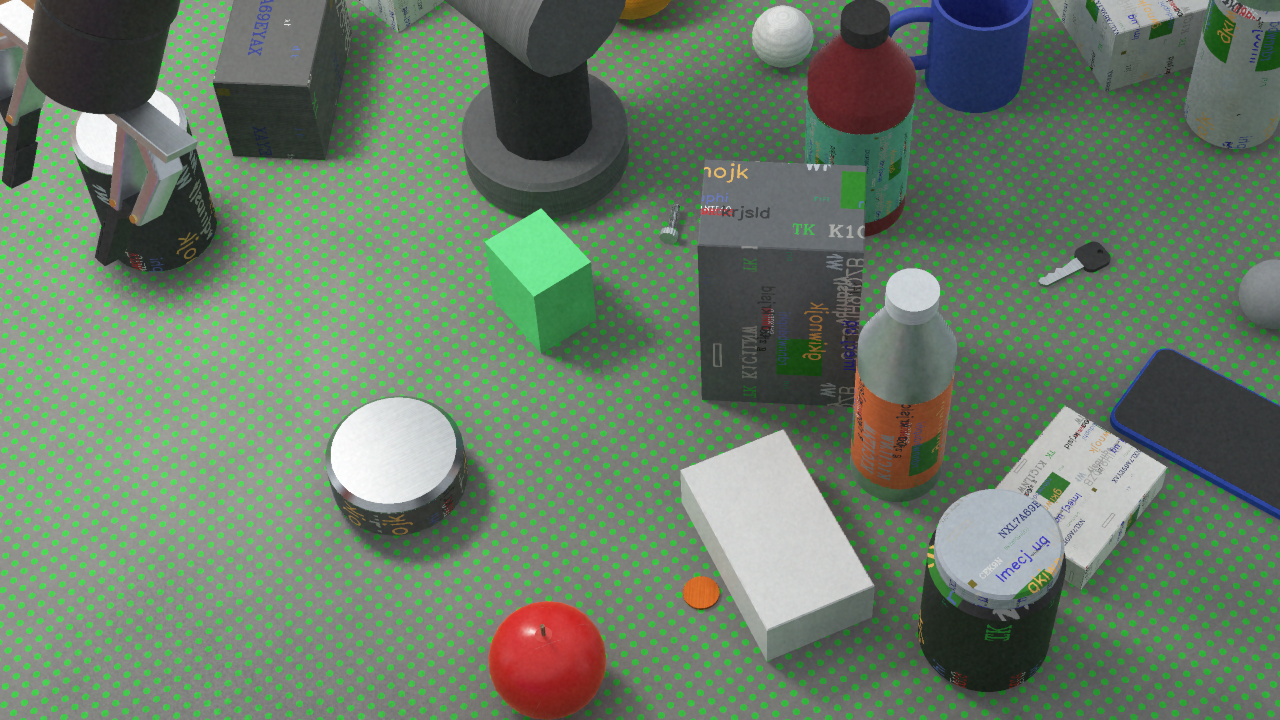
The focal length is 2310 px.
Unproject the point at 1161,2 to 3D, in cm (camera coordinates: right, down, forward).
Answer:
(35.4, -24.2, 156.9)

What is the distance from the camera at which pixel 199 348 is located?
150.7 cm

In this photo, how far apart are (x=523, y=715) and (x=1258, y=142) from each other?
63.7 centimetres

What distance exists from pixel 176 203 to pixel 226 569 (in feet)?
0.81

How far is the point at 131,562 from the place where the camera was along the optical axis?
1416 millimetres

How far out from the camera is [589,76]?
1582 mm

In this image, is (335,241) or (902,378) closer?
(902,378)

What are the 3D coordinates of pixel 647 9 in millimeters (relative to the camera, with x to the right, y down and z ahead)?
(5, -246, 1626)

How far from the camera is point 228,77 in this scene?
5.044 ft

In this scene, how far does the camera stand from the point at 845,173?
4.470ft

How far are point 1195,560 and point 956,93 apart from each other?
1.243ft

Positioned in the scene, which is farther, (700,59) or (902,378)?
(700,59)

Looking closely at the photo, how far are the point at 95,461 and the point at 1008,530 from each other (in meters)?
0.58

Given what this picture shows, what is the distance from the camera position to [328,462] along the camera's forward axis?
141.3cm

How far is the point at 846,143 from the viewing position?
1462 millimetres

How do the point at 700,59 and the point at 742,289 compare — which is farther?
the point at 700,59

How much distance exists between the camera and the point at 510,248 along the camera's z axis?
1465mm

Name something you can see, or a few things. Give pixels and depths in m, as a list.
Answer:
- box (780, 281): 1.359 m
- block (541, 280): 1.450 m
